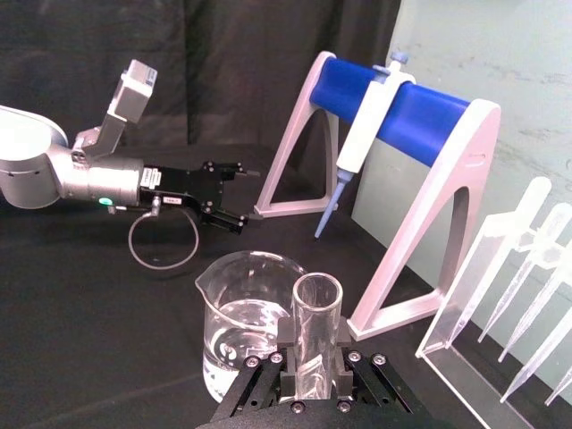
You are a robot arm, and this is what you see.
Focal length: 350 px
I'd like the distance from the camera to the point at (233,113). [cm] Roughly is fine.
87 cm from the camera.
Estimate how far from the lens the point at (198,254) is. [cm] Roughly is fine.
Around 50 cm.
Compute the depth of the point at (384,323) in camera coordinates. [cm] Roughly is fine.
It's 43 cm away.
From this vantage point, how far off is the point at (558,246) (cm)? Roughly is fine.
Looks like 29 cm.
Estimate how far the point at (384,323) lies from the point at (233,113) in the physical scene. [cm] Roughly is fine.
About 64 cm.
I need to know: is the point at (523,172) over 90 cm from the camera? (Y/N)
N
